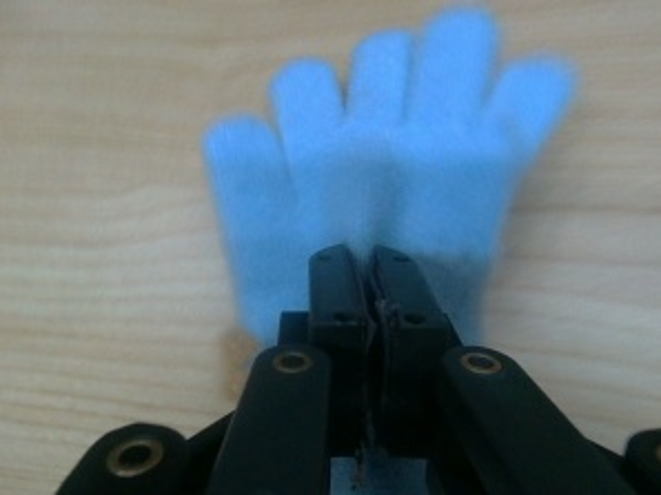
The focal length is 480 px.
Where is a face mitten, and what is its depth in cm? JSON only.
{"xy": [391, 165], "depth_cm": 12.5}
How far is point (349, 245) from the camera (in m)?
0.120
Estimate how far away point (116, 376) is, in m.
0.134
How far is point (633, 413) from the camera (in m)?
0.106
